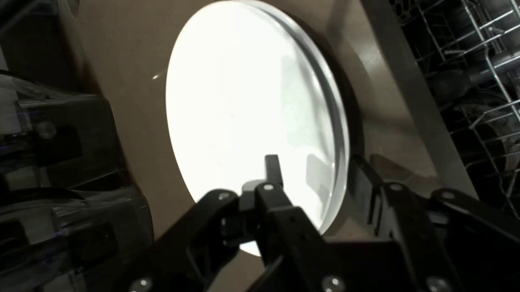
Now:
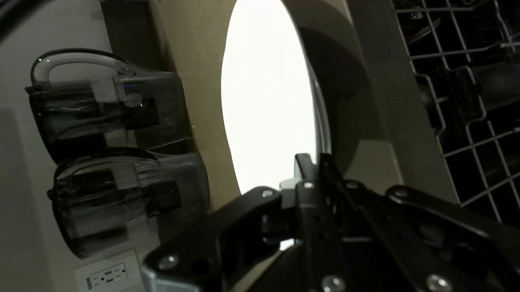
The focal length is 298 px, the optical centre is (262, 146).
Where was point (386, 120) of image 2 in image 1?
[409, 118]
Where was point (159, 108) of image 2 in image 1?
[80, 137]
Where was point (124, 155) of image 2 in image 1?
[38, 199]
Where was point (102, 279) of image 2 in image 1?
out of view
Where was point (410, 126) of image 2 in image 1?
[428, 123]
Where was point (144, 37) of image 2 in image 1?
[52, 56]
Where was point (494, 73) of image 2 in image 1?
[438, 79]
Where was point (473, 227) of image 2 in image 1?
on the gripper
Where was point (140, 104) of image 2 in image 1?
[55, 134]
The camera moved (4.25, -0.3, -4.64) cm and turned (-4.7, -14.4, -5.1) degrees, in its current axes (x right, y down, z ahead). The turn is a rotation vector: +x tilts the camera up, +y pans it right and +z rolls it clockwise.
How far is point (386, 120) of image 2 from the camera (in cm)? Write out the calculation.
In image 1: (409, 118)
Lens distortion: small
With the camera's turn undone = (409, 118) rotated by (4.7, 14.4, 5.1) degrees = (524, 105)
Shift in x = 524 - 386 = 138 px
Pixels from centre = 524 - 262 = 262 px
Depth = (focal length * move right - pixels from centre * move ahead) / shift = (298 * 4.25 - 262 * (-4.64)) / 138 = (1266.5 - (-1215.68)) / 138 = 2482.18 / 138 = 18.0 cm
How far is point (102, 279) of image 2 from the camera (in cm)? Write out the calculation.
In image 1: out of view, so can't triangulate
Estimated depth ~ 63.7 cm
